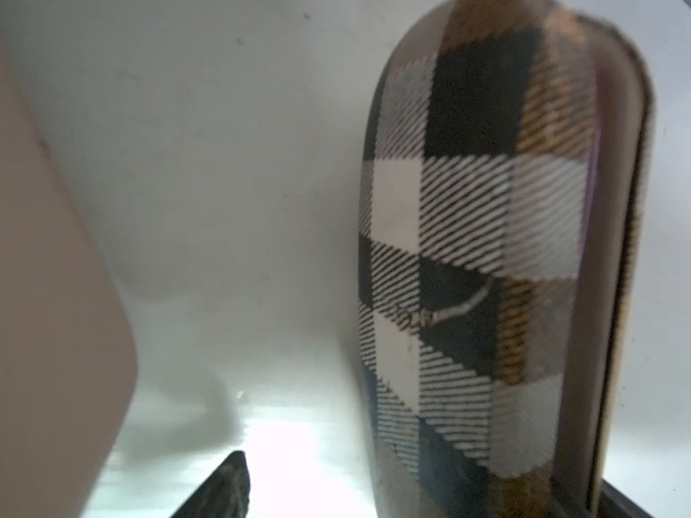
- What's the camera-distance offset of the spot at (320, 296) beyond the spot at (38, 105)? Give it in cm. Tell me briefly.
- 3 cm farther.
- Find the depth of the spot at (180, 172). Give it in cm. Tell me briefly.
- 9 cm, roughly.
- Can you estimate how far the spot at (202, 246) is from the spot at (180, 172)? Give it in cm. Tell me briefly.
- Estimated: 2 cm.
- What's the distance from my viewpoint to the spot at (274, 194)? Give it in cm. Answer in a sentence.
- That's 10 cm.
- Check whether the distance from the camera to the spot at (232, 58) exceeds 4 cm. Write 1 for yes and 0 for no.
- 1
